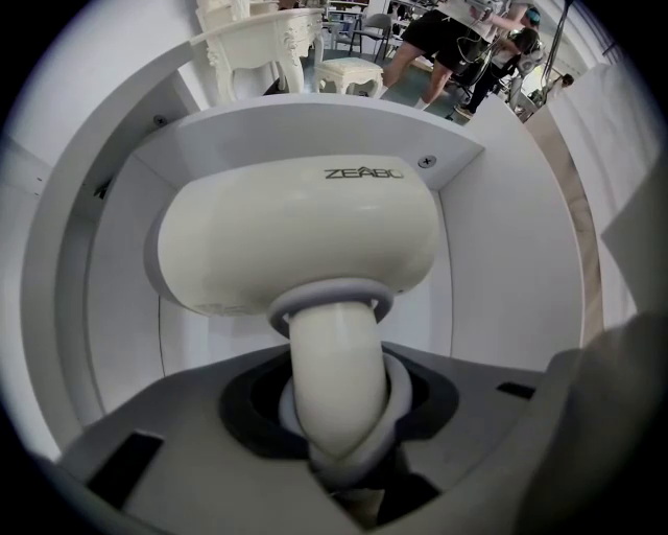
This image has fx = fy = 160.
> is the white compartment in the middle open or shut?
It's open, you can see right inside it.
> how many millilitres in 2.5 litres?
2.5 litres is 2500 millilitres.
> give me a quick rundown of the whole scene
Fisheye view into a white box-like compartment holding a white hair dryer marked ZEABO, with grey and black parts around its handle. Behind it at the top are ornate white furniture, a chair and at least one person in black shorts. The edges of the frame are dark from the lens.
> i need the depth for the hair dryer at (297,246)
Measure in metres.
0.060 m
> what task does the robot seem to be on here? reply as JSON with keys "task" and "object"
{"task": "picking up or putting down an appliance in an open compartment", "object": "white hair dryer"}
